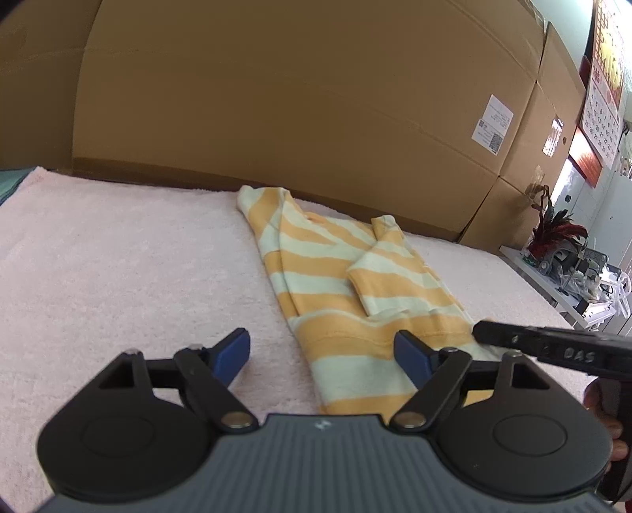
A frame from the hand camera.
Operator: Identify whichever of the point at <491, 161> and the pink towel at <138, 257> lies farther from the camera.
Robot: the point at <491, 161>
